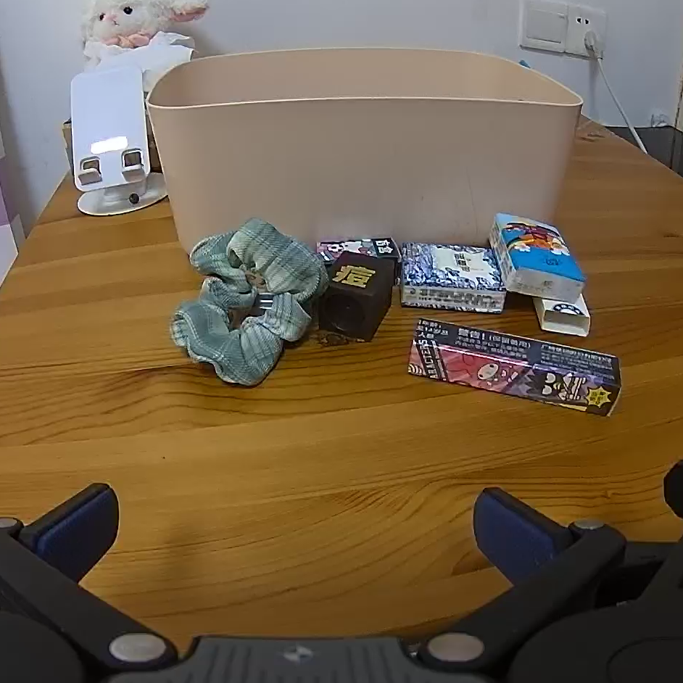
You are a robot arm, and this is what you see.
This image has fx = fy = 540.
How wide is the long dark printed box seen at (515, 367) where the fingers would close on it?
About 3.2 cm across.
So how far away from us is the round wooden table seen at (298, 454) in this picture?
Around 24.9 cm.
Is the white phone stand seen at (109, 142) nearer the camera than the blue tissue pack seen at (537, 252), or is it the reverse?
Pretty sure it's the blue tissue pack.
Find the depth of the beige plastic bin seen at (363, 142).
30.2 cm.
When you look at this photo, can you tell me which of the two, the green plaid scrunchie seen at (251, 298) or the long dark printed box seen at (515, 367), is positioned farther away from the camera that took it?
The green plaid scrunchie is the more distant one.
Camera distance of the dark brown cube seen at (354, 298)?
The depth is 29.4 cm.
